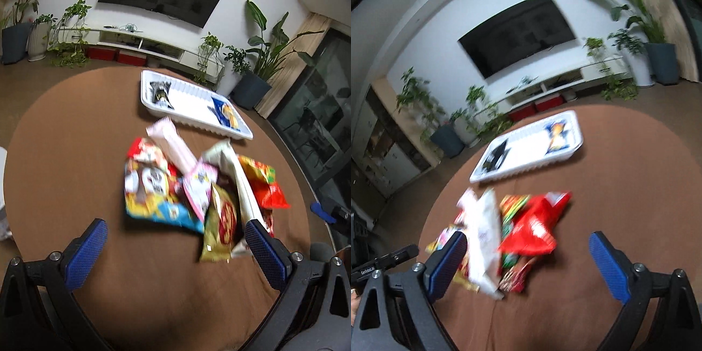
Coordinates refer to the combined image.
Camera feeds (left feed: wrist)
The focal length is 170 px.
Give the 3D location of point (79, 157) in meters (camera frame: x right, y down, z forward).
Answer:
(-0.139, -0.026, 0.213)

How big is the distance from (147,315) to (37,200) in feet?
0.58

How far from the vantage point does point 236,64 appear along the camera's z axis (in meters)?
1.74

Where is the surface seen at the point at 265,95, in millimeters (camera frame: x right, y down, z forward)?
(1492, -1311, 2227)

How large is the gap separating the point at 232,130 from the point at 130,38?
80.99 inches

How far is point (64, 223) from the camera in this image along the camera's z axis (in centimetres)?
14.9

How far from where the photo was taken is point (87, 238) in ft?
0.27

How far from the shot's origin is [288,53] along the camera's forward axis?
146.0 cm

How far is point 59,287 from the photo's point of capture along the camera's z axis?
0.04 metres

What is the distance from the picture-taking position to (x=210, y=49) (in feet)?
5.11

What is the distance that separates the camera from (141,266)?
0.16 meters

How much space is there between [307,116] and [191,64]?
2.13 m

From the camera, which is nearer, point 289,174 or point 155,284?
point 155,284

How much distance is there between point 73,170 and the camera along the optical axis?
19.6cm

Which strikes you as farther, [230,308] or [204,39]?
[204,39]

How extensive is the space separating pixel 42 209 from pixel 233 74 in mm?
2395

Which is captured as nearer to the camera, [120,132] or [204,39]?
[120,132]
